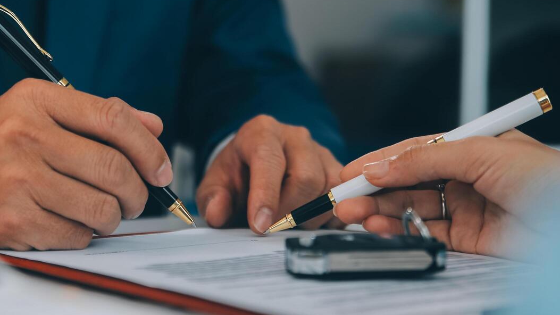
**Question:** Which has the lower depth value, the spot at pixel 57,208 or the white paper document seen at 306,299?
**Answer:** the white paper document seen at 306,299

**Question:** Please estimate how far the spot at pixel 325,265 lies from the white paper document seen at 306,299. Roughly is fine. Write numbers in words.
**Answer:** three centimetres

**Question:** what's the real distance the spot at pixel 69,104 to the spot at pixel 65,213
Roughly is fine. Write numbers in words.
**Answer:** six centimetres

